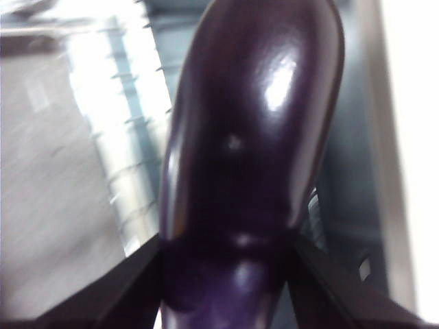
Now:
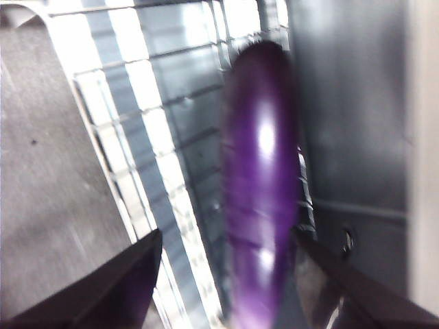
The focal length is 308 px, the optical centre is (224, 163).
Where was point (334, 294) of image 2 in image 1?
on the gripper
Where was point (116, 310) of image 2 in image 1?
on the gripper
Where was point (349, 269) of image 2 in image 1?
on the gripper
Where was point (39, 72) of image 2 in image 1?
[67, 90]
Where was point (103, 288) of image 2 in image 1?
on the gripper
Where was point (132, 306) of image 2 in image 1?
on the gripper
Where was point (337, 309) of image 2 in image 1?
on the gripper
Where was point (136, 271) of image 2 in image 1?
on the gripper
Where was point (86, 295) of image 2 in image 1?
on the gripper
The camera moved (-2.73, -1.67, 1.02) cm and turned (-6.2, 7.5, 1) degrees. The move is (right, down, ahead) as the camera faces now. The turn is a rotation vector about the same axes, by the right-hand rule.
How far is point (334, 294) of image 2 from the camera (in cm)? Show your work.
Same point in image 1: it moves with the camera, so can't triangulate
Depth ≈ 8.1 cm
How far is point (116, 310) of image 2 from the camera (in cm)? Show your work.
Same point in image 1: it moves with the camera, so can't triangulate
Depth ≈ 8.2 cm
